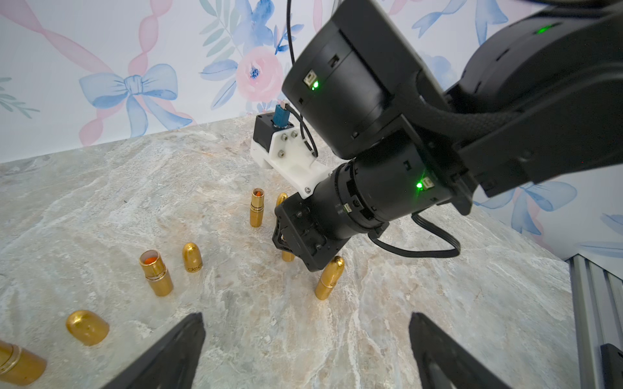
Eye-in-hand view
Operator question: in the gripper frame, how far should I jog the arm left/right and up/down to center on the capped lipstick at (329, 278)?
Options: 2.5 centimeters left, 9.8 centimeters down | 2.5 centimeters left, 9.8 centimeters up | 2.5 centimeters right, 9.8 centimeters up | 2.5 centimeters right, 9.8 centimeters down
2.5 centimeters right, 9.8 centimeters down
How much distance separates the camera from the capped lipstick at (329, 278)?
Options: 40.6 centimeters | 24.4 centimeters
24.4 centimeters
